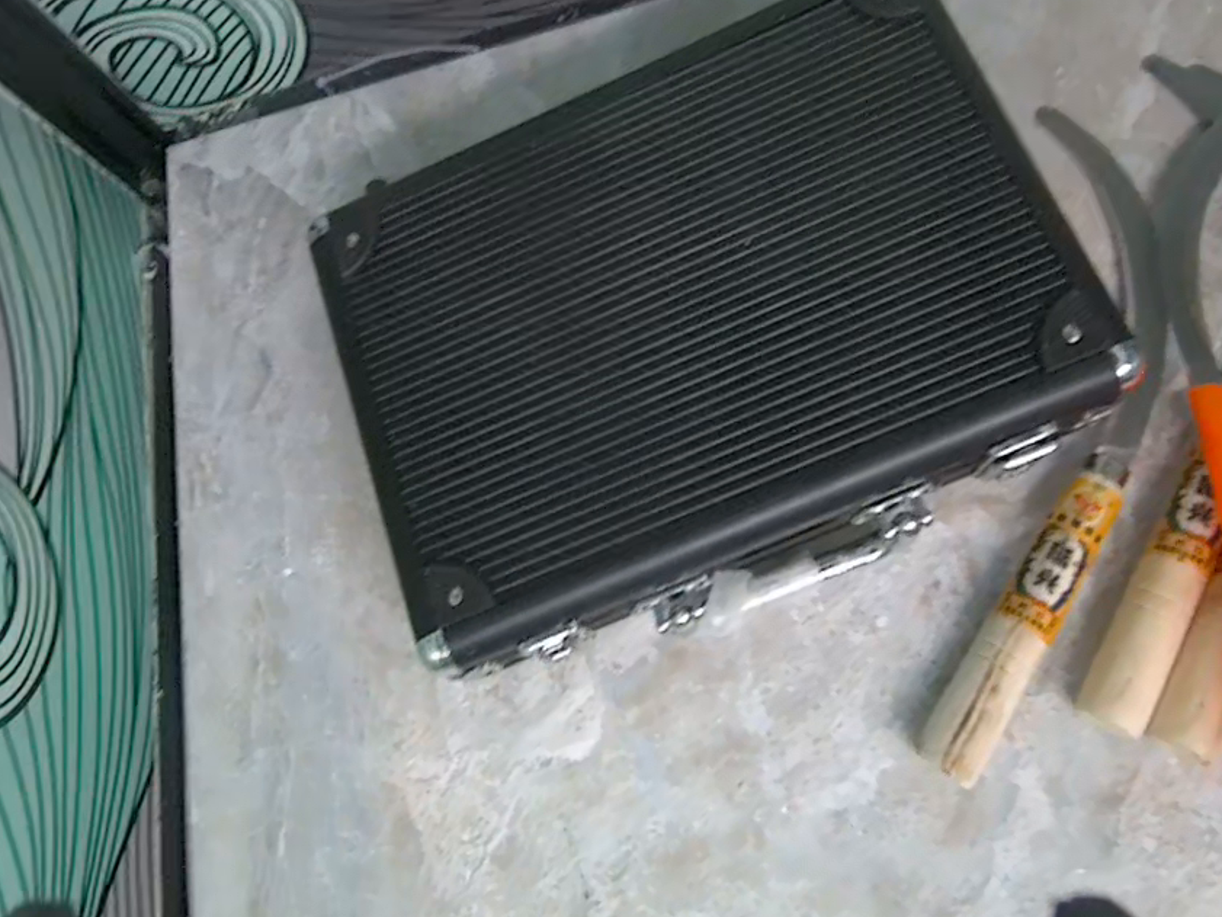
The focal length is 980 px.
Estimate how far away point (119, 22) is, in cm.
52.2
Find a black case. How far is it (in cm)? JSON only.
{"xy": [706, 323], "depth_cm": 40.0}
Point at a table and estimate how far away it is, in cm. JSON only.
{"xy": [690, 820], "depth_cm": 40.6}
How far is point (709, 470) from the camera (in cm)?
38.4
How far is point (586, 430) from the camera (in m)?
0.399
